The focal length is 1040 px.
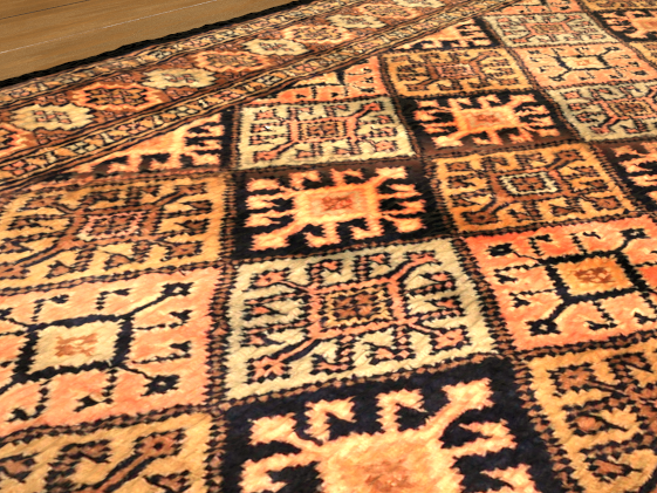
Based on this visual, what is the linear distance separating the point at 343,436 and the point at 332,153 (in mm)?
1721

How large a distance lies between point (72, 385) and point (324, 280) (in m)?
0.80

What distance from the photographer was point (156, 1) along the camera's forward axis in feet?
20.0

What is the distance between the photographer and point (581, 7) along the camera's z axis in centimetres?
625

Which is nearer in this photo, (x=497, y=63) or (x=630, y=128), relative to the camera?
(x=630, y=128)

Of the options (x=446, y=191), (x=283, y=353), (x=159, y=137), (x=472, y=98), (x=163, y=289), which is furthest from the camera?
(x=472, y=98)

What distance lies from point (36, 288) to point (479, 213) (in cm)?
140

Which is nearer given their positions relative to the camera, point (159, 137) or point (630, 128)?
point (159, 137)

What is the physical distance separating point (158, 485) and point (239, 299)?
78cm

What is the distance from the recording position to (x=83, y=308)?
2.71 meters

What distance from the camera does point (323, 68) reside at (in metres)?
4.83

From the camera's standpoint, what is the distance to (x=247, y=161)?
12.2 feet

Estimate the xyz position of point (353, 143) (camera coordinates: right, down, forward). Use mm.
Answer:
(93, -392, 3924)

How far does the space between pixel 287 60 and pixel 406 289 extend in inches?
92.3

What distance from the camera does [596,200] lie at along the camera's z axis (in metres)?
3.49

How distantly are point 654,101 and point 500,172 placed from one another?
48.8 inches

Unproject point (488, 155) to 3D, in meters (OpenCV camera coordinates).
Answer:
(0.60, -0.34, 3.84)

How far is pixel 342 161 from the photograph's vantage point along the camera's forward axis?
3741 millimetres

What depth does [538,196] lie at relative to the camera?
3511mm

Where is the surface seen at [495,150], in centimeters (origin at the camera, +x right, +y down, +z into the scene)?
(63, -36, 391)

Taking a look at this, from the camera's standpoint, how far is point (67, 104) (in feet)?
13.8

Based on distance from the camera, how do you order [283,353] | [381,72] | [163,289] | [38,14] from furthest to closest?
[38,14]
[381,72]
[163,289]
[283,353]
